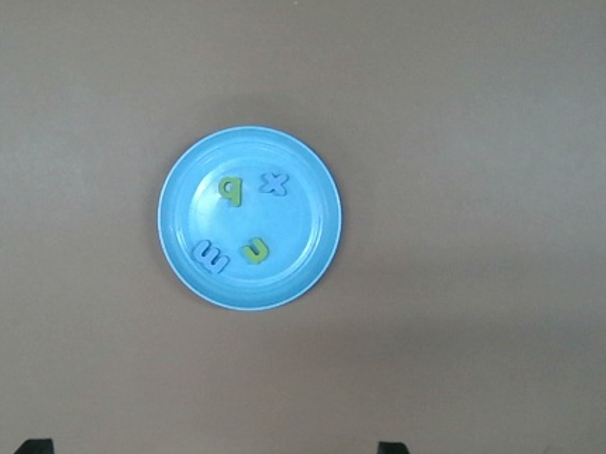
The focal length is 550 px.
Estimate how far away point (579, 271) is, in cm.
63.2
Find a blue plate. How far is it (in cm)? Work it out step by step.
Location: (250, 210)
Edge pixels: (158, 218), (340, 218)
Size in pixels = 340 − 158 = 182 px
Physical size ≈ 19.8 cm
Depth = focal length × physical size / size in pixels = 550 × 19.8 / 182 = 59.8 cm
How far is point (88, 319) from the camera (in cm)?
63.0
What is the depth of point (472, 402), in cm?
64.7
